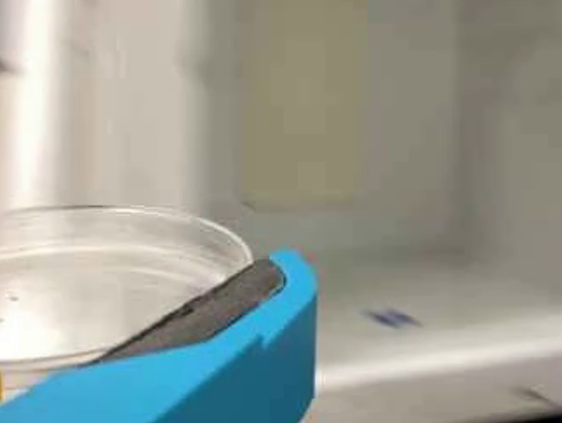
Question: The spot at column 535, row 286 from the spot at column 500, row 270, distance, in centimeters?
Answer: ~4.9 centimeters

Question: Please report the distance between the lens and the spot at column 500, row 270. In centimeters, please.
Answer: ~56.2 centimeters

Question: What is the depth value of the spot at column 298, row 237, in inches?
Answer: ~24.6 inches

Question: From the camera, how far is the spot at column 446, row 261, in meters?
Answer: ~0.594 meters

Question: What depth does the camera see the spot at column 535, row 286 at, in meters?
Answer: ~0.515 meters

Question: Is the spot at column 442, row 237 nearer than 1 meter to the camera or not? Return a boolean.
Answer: true

